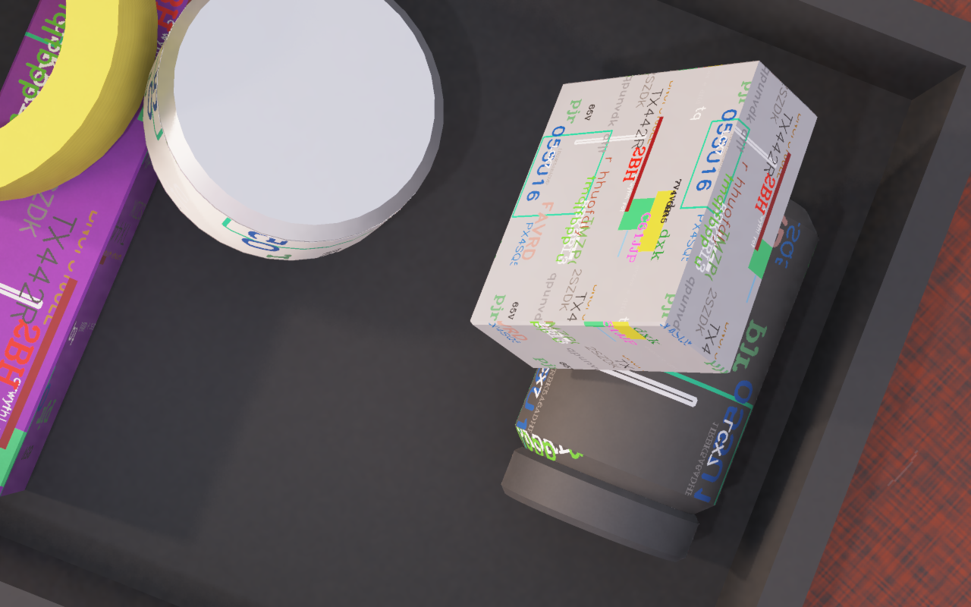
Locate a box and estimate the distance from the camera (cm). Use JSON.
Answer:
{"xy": [647, 221], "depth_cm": 52.8}

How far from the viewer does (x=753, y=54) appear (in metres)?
0.640

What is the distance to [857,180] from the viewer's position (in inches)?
25.13

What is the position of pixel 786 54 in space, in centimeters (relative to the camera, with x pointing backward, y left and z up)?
(-64.0, -9.6, 8.0)

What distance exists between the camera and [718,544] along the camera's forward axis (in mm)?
634

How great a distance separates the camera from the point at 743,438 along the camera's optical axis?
63.5cm

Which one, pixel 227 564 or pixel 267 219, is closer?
pixel 267 219

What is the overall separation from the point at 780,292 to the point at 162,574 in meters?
0.215

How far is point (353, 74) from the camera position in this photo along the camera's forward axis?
580 mm

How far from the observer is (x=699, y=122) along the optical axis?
53.3 cm

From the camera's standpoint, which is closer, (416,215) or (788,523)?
(788,523)

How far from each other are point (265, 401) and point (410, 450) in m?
0.048

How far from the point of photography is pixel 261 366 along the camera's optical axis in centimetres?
63.6

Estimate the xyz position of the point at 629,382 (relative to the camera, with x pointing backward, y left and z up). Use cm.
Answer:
(-57.2, -4.1, -2.3)

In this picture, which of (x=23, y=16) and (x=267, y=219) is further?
(x=23, y=16)

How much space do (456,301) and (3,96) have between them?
0.154m

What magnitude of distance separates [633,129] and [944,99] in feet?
0.322

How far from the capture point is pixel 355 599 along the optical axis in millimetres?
633
